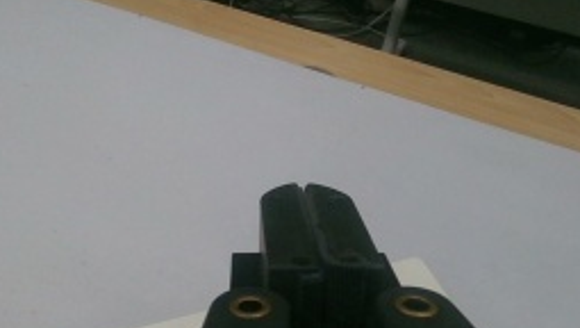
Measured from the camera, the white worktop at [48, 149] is 28.3 cm away.
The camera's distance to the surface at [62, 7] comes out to 42.0 cm.
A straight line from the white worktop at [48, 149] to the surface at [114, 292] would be 11.4 cm long.
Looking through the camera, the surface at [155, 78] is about 35.5 cm away.
